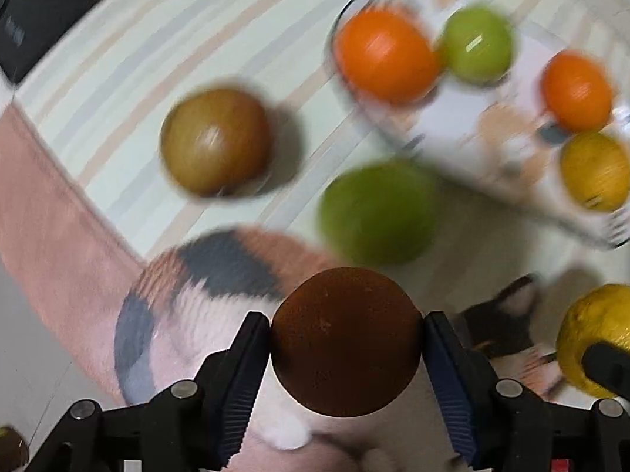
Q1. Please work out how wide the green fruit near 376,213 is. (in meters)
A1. roughly 0.062 metres

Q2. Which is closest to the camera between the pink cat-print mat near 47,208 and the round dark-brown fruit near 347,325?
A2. the round dark-brown fruit

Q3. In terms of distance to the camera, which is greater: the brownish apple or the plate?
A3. the plate

